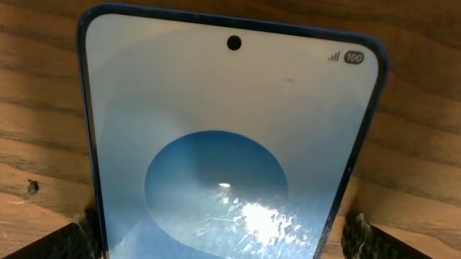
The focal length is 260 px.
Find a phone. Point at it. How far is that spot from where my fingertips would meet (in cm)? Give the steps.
Where the fingertips would meet: at (223, 234), depth ≈ 9.5 cm
Phone: at (232, 99), depth ≈ 6.8 cm
Forward = object depth - fingertip depth = 6.8 - 9.5 = -2.7 cm
Right of the fingertips ≈ 0.3 cm
Down from the fingertips ≈ -4.5 cm
Total distance = sqrt(forward^2 + right^2 + down^2) = sqrt((-2.7)^2 + 0.3^2 + (-4.5)^2) = 5.3 cm
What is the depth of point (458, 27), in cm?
6.6
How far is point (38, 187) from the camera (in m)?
0.088
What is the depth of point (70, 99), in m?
0.075
